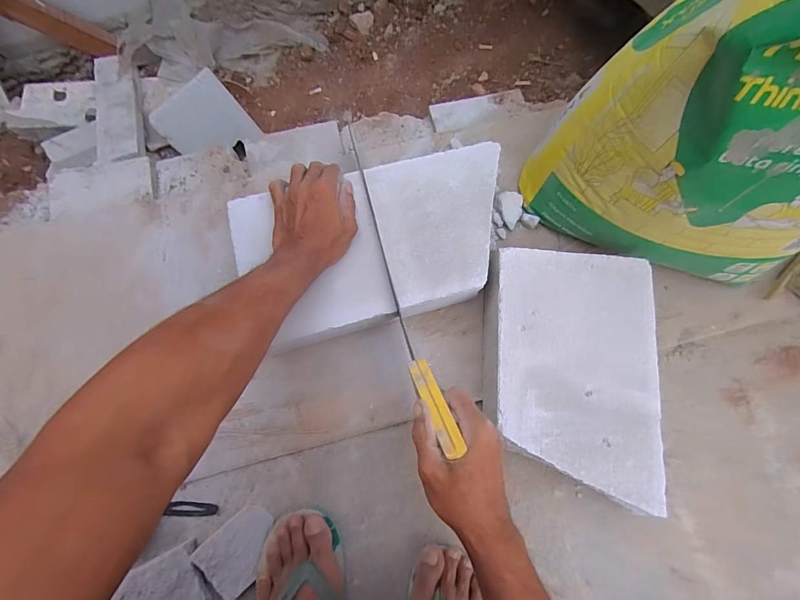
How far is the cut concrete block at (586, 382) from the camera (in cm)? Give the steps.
Endpoints: (632, 258), (632, 509)
Physical size ≈ 32.3 cm
Size in the image = 509 − 258 = 251 px
Focal length ≈ 400 px
Distance from the camera = focal length × physical size / size in the image = 400 × 32.3 / 251 = 51.5 cm
